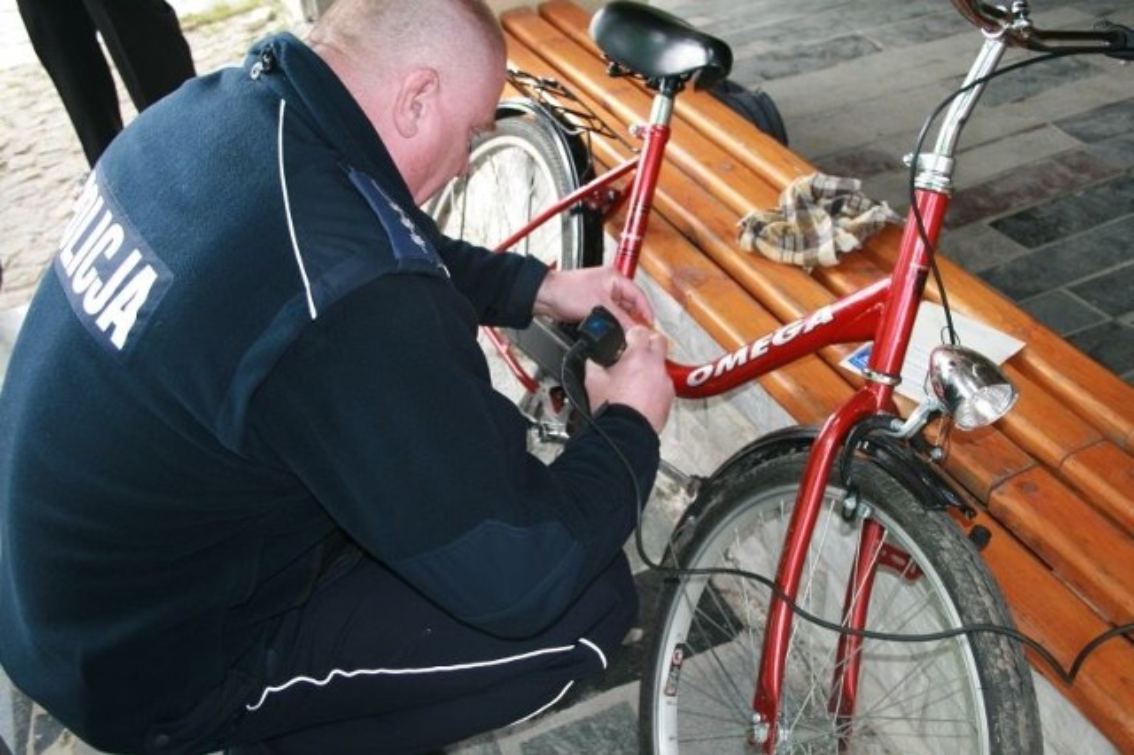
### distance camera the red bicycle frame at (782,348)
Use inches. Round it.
Roughly 91 in from the viewpoint.

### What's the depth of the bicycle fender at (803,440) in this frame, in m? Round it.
Estimated at 2.20 m.

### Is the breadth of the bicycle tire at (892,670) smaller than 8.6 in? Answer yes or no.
no

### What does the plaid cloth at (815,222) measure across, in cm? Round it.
Something like 16 cm.

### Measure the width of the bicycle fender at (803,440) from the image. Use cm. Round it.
I'd say 6 cm.

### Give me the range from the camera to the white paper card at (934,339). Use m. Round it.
2.48 m or so.

